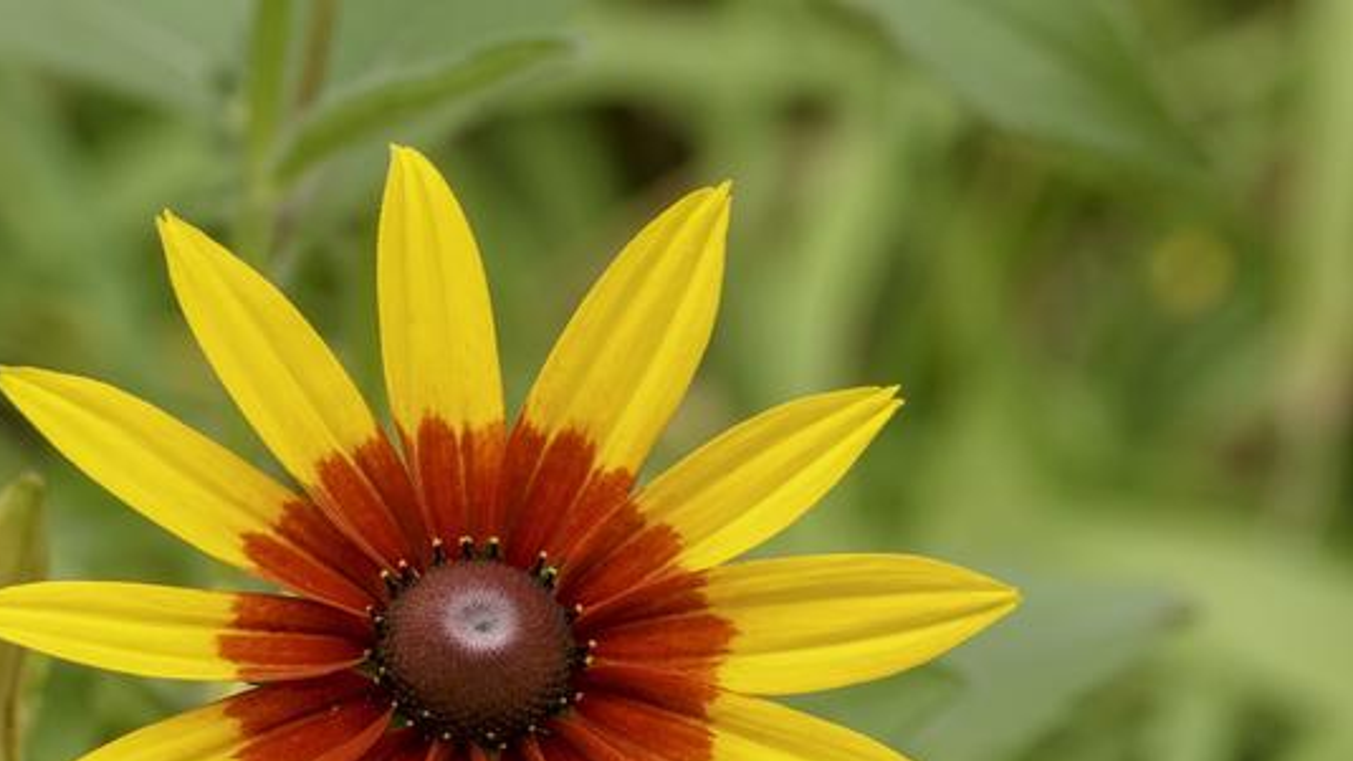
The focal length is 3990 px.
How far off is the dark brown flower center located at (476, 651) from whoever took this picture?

33.8 centimeters

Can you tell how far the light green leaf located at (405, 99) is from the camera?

37.7 centimeters

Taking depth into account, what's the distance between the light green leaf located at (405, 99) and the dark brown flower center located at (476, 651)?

6.5 centimeters

